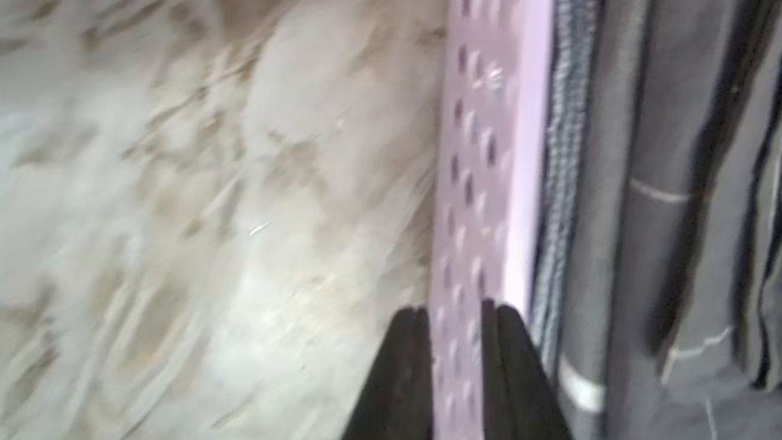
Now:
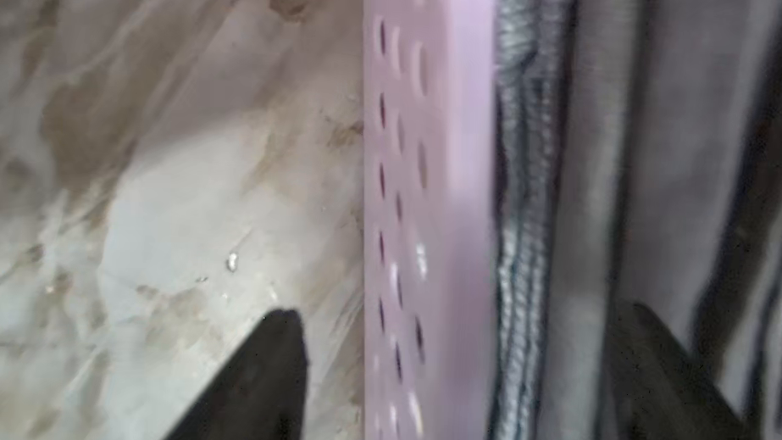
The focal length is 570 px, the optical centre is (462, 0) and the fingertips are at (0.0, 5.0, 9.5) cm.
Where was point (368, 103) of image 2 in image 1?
[452, 3]
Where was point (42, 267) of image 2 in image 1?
[206, 104]
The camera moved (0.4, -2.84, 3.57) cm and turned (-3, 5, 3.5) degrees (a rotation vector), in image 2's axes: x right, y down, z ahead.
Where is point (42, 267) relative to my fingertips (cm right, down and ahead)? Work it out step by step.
Same point in image 1: (206, 104)
Lens distortion: small
Without the rotation = (206, 104) rotated by (3, -5, -3.5) degrees = (153, 95)
Parallax in y = 95 - 267 = -172 px
Pixels from centre = 95 - 0 = 95 px
Depth = (focal length * move down - pixels from centre * move ahead) / parallax = (570 * (-2.84) - 95 * 3.57) / (-172) = (-1618.8 - 339.15) / (-172) = -1957.95 / (-172) = 11.4 cm
Right of the camera: about -8.4 cm
Down from the camera: about 5.0 cm
From the fingertips = (right, down, depth) - fingertips = (-8.4, 5.0, 11.4) - (0.0, 5.0, 9.5) = (-8.4, 0.0, 1.9) cm
Between the fingers? no
